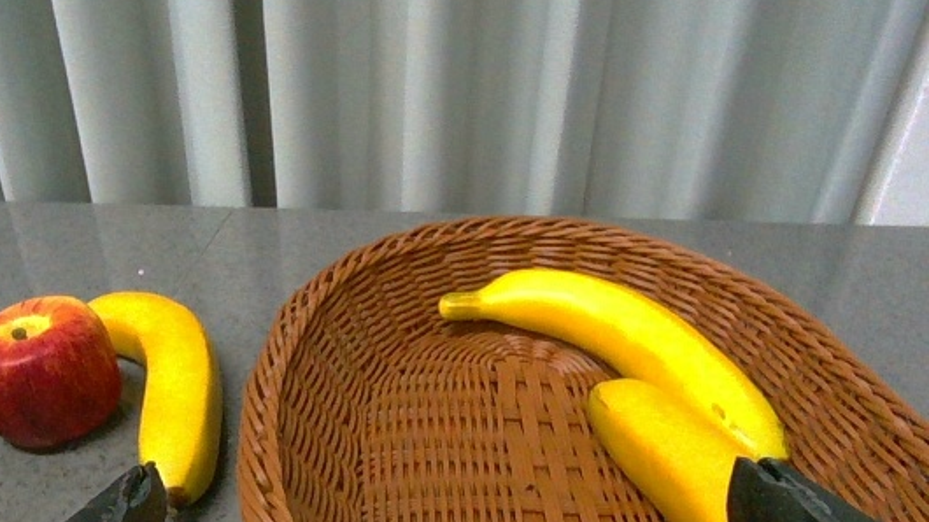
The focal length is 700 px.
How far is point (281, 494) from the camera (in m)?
0.231
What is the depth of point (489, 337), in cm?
40.8
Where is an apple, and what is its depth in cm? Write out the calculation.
Position in the image: (39, 365)
Opposite edges: (10, 307), (76, 439)
Size in the image = √((76 − 10)² + (439 − 307)²) = 148 px
Real size ≈ 7.2 cm
Depth = focal length × real size ÷ size in the image = 700 × 7.2 ÷ 148 = 34.1 cm
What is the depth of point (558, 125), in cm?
59.7
